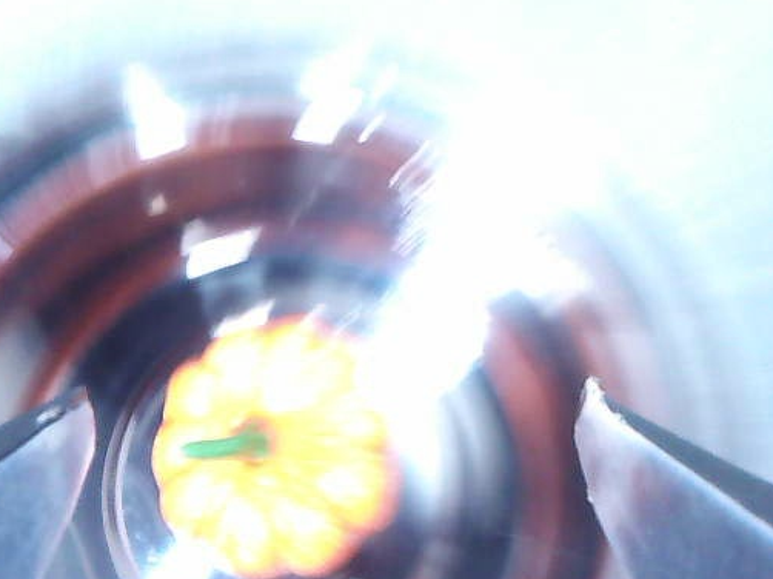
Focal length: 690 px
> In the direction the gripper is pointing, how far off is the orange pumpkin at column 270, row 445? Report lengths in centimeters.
5.5
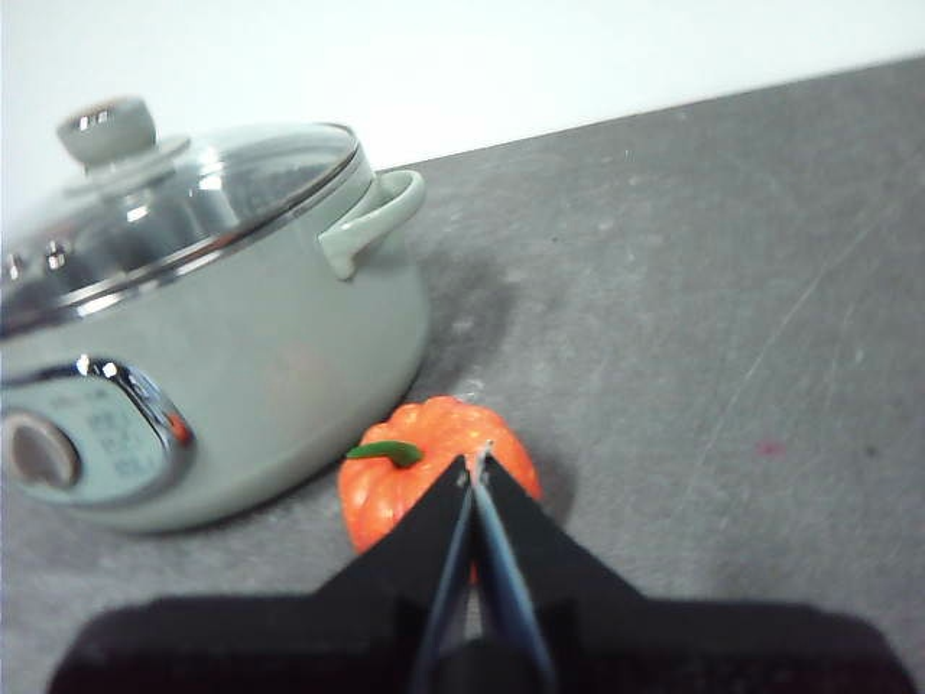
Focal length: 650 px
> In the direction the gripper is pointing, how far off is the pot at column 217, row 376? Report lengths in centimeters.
14.7
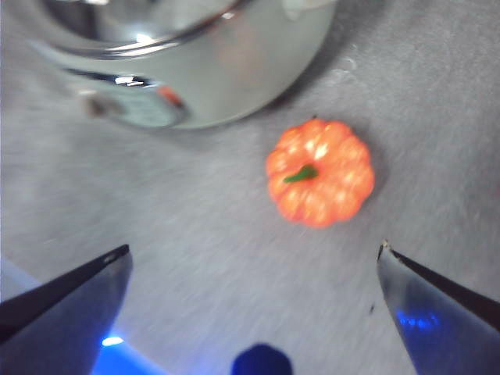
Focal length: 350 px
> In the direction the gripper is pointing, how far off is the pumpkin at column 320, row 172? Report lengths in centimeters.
12.7
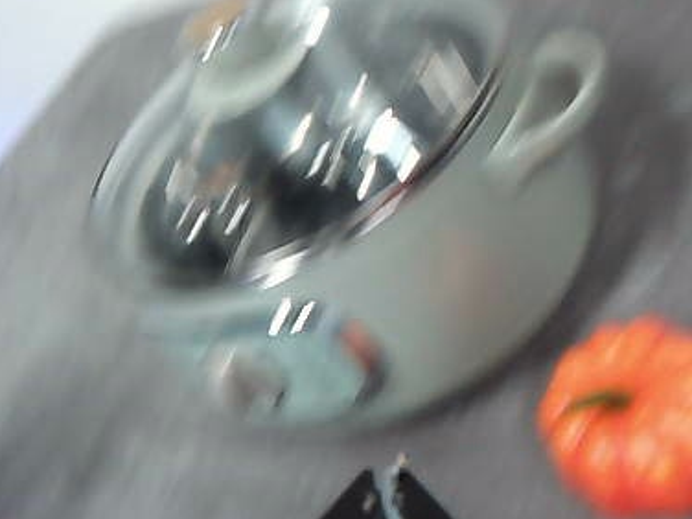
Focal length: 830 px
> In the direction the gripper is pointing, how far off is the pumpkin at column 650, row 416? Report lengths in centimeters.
16.8
